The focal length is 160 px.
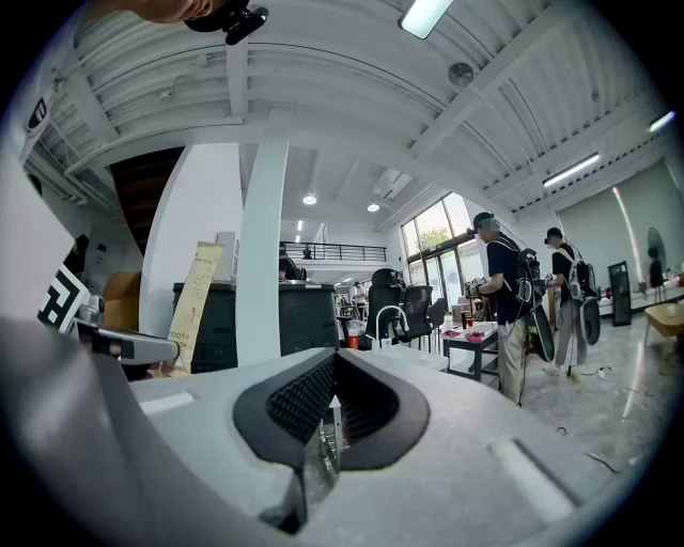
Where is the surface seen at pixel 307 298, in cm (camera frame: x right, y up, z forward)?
(-22.7, -19.0, 115.8)

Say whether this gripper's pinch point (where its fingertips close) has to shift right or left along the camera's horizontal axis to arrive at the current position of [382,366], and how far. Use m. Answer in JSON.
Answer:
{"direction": "right", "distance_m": 0.031}

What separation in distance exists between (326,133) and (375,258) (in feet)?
19.911

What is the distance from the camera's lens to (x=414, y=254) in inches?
236.21

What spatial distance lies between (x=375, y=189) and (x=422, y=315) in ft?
17.121

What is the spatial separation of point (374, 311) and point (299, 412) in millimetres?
1332

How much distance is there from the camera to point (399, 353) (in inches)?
40.46

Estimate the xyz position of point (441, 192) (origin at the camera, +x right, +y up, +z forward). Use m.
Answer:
(3.438, 2.654, 4.524)

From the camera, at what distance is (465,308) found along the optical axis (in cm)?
368.4

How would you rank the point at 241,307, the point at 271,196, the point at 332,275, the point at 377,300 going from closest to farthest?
the point at 241,307 → the point at 271,196 → the point at 377,300 → the point at 332,275

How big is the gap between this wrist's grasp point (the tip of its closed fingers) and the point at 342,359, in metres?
0.016

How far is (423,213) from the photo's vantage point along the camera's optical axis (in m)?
5.602

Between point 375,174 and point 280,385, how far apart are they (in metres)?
5.955

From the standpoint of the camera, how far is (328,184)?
17.488 ft

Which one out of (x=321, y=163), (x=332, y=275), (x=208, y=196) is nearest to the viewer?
(x=208, y=196)

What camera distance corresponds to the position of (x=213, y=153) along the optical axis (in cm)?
150.7

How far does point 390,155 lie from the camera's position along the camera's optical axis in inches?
55.28

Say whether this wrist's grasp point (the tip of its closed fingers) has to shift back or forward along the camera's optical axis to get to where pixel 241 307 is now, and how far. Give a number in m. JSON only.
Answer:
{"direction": "forward", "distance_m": 0.612}

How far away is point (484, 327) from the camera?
118.2cm

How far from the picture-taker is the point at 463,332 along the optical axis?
3.980 ft

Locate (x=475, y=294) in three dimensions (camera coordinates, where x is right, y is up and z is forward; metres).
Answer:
(1.104, -0.176, 1.075)

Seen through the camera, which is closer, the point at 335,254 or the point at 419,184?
the point at 419,184

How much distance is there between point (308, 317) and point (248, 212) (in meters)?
0.798

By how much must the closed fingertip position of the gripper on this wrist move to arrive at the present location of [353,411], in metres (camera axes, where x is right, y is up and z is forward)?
(0.016, -0.032, -0.026)

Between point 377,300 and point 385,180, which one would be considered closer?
point 377,300

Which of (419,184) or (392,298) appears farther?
(419,184)

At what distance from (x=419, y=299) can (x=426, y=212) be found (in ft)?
16.965
